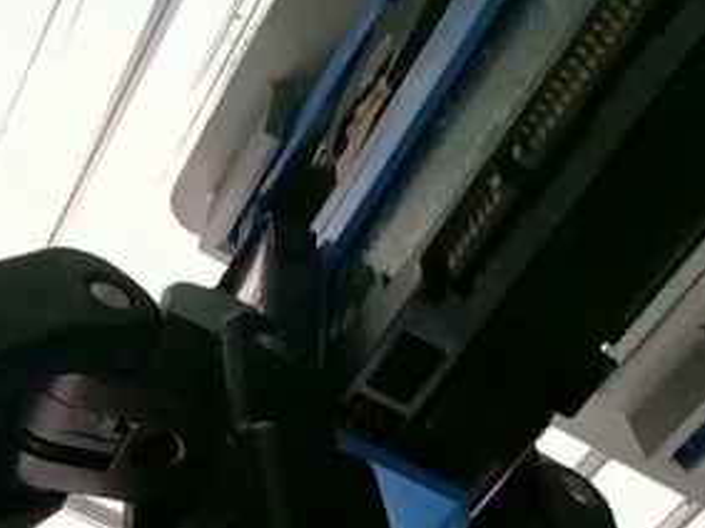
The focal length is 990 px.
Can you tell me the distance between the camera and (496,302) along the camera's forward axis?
0.112 metres

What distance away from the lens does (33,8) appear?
25.5 cm

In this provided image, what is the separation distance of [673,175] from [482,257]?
0.022 m

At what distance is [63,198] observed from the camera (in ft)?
0.907

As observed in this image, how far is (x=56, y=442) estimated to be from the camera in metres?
0.102

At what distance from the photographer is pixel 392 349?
0.115 m

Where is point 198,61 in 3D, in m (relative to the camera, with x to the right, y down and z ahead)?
(-0.040, -0.052, 0.262)

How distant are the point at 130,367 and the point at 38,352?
0.046 feet

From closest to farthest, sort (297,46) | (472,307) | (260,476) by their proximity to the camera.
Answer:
(260,476)
(472,307)
(297,46)

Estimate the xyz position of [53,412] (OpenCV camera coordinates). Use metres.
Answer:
(-0.031, 0.016, 0.101)

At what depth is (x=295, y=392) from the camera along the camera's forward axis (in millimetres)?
110

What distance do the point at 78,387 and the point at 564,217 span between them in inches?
2.14

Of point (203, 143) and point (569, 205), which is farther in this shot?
point (203, 143)

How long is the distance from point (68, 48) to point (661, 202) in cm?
19.2

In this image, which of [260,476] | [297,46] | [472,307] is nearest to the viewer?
[260,476]

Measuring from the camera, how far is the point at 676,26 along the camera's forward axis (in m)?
0.101

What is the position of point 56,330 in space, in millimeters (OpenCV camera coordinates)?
(-30, 7, 97)

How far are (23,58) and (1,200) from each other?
4.1cm

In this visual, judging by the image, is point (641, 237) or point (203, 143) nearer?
point (641, 237)

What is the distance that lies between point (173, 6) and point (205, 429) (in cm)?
17.1

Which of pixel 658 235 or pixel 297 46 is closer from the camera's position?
pixel 658 235

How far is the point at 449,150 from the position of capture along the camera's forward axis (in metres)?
0.126

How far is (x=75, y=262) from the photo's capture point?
0.110 meters
